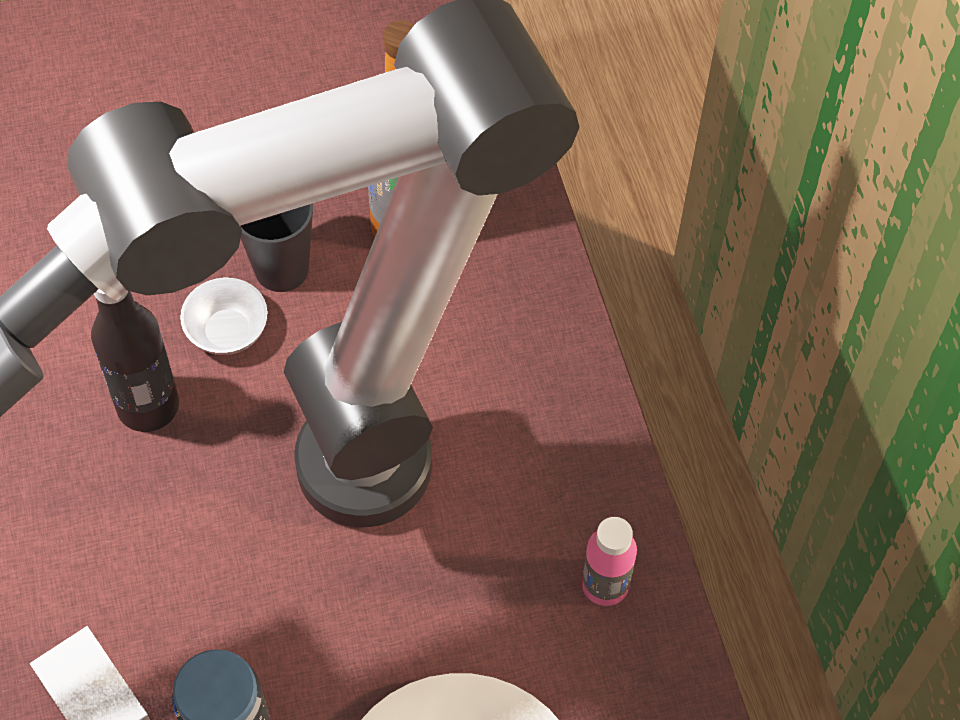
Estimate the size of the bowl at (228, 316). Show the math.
True span: about 8.1 cm
Edge pixels: (181, 316), (266, 316)
Span in the image = 266 - 181 = 85 px
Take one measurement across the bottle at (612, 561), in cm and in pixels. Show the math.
True span: about 4.1 cm
Edge pixels: (586, 556), (633, 566)
Span in the image = sqrt((633 - 586)^2 + (566 - 556)^2) = 48 px
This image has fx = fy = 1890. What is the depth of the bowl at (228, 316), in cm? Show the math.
Distance = focal length * true span / span in the image = 1890 * 8.1 / 85 = 180.1 cm
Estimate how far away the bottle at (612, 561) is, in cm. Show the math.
Distance = focal length * true span / span in the image = 1890 * 4.1 / 48 = 161.4 cm
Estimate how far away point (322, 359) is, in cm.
161.0
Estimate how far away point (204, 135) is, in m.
1.348
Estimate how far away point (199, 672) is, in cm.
153.3
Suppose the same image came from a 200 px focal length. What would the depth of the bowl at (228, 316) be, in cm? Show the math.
Distance = focal length * true span / span in the image = 200 * 8.1 / 85 = 19.1 cm
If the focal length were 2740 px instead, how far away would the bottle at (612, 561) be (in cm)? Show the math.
Distance = focal length * true span / span in the image = 2740 * 4.1 / 48 = 234.0 cm
